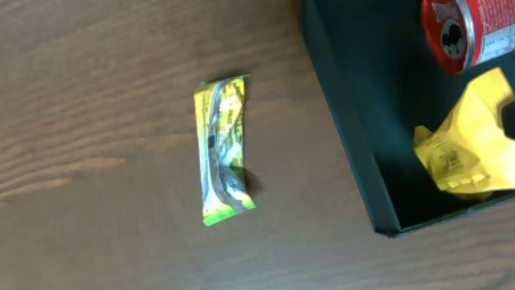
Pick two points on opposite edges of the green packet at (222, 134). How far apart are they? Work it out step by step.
Actual size ≈ 11.2 cm
Opposite edges: (219, 81), (229, 216)
Size in pixels = √((229 - 219)² + (216 - 81)²) = 135 px
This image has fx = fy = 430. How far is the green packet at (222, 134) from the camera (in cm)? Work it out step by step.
Depth = focal length · actual size / size in pixels = 430 · 11.2 / 135 = 35.7 cm
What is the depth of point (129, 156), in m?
0.403
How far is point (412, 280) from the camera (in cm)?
33.8
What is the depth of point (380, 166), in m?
0.344
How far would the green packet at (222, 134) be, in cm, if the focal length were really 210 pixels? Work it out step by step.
Depth = focal length · actual size / size in pixels = 210 · 11.2 / 135 = 17.4 cm
